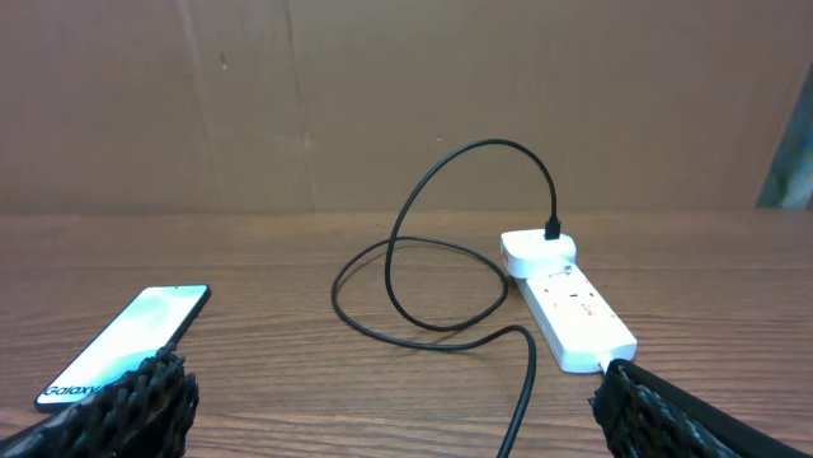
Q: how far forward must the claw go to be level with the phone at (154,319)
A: 0.25 metres
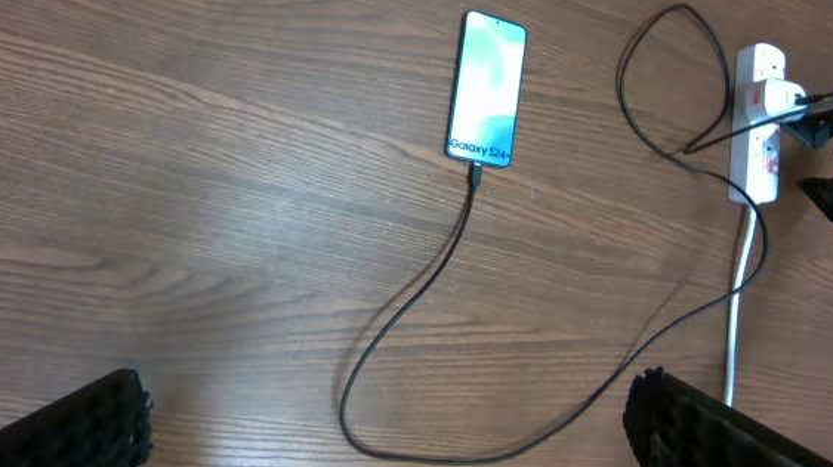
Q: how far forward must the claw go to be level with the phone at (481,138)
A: 0.42 metres
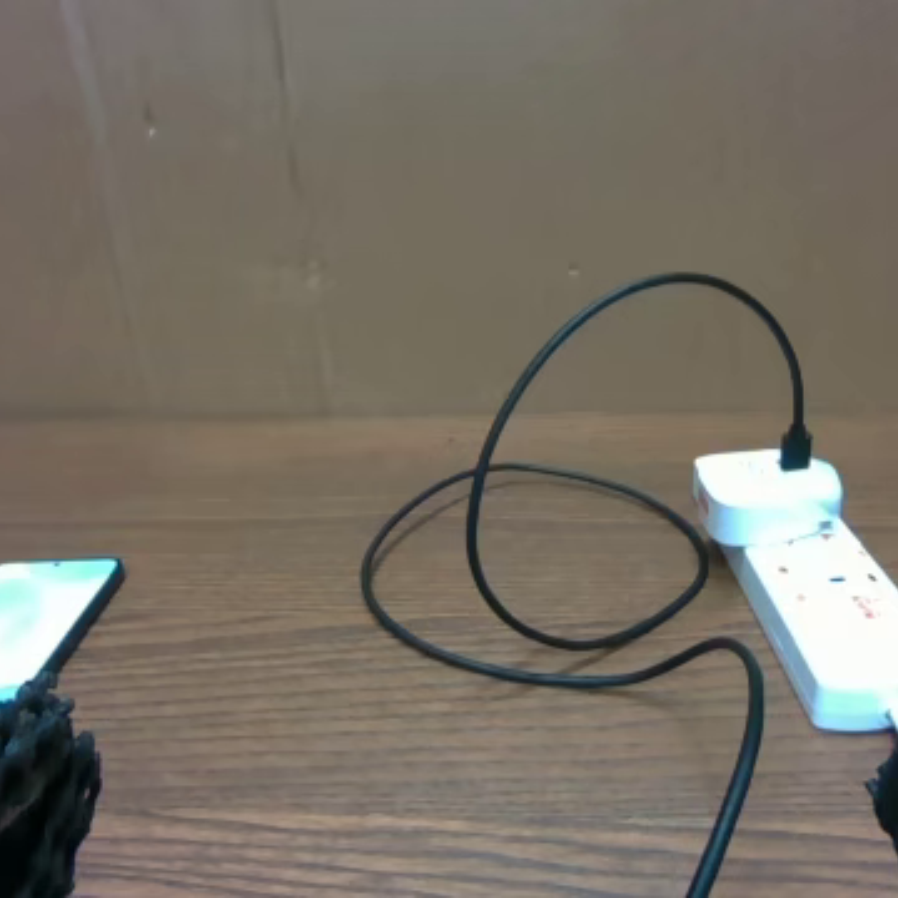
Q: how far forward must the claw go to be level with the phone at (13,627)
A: 0.25 metres
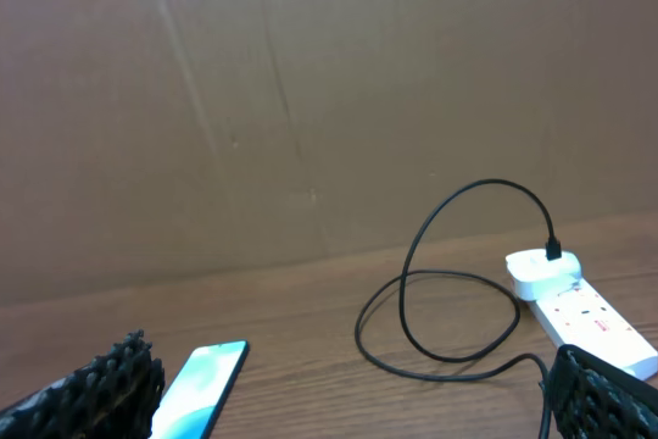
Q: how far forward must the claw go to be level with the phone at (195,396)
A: 0.23 metres
